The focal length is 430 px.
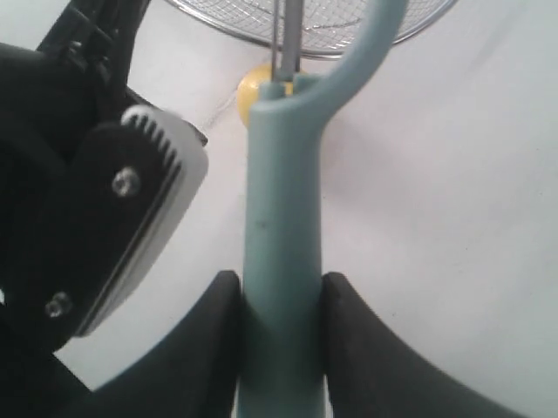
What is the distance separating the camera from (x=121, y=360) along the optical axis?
337 mm

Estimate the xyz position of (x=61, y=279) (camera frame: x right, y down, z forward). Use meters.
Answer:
(-0.060, 0.024, 0.119)

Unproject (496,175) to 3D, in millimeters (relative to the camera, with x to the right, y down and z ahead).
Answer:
(160, -11, 317)

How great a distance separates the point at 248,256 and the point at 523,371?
290 mm

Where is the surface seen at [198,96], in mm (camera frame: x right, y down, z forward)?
(-64, -76, 348)

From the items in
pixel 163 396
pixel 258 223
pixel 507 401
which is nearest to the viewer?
pixel 163 396

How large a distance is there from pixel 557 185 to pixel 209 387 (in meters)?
0.321

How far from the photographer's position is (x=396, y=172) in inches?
12.83

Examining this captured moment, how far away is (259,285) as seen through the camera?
102mm

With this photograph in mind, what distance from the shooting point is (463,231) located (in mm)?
317

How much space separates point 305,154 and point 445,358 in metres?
0.272

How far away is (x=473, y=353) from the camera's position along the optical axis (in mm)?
309

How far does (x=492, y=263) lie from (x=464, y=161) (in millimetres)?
76

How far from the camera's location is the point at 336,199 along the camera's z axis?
330 millimetres

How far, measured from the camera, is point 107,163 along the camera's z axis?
111mm

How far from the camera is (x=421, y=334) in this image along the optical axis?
1.030ft

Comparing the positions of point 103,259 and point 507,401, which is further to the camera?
point 507,401

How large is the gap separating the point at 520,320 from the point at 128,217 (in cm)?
29.9

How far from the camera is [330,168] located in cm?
33.2

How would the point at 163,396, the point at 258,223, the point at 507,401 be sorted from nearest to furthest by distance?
1. the point at 163,396
2. the point at 258,223
3. the point at 507,401

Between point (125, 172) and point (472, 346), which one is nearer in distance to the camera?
point (125, 172)

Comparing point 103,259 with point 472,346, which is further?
point 472,346

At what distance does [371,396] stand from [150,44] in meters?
0.350
